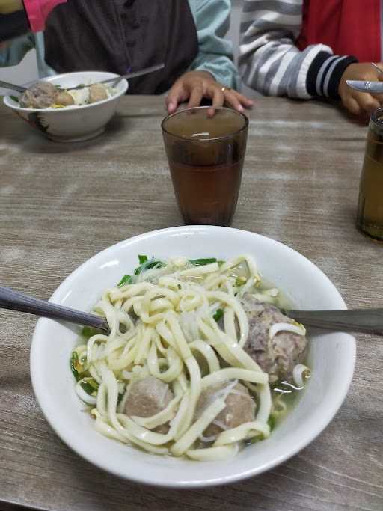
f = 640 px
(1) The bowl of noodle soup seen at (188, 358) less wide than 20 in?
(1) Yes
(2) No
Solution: 1
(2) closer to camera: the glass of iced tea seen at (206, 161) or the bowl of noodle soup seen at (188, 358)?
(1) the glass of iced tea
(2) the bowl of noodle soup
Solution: 2
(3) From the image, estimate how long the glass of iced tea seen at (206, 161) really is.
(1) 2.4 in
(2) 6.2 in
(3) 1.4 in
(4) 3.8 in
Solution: 4
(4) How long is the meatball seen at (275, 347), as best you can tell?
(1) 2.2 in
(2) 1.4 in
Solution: 1
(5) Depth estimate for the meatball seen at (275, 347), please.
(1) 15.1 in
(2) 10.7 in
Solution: 1
